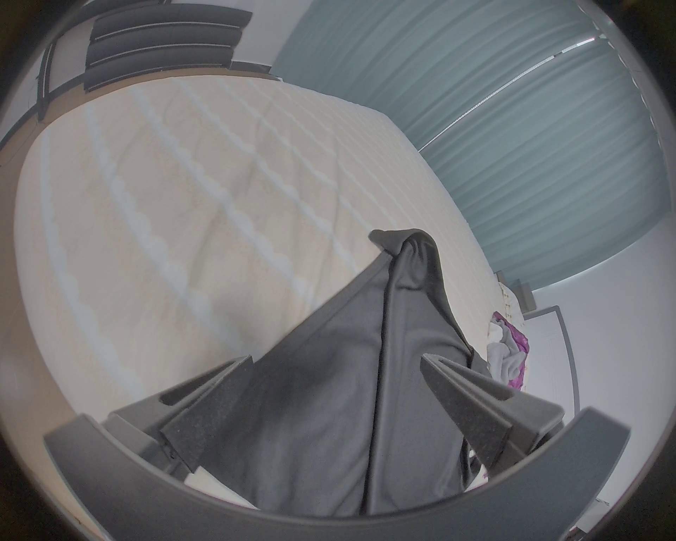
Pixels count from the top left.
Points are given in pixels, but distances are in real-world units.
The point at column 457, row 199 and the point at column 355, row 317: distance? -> It comes to 1538 millimeters.
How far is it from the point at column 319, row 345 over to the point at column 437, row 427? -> Looks like 254 millimeters.
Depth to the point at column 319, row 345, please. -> Depth: 156 millimeters.
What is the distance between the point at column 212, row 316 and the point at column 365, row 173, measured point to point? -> Roughly 356 millimeters.
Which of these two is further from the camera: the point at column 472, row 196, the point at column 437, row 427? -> Looks like the point at column 472, row 196.
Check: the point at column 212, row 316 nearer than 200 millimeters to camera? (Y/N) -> Y
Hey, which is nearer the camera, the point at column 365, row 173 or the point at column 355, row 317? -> The point at column 355, row 317 is closer to the camera.
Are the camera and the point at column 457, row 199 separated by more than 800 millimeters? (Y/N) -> Y
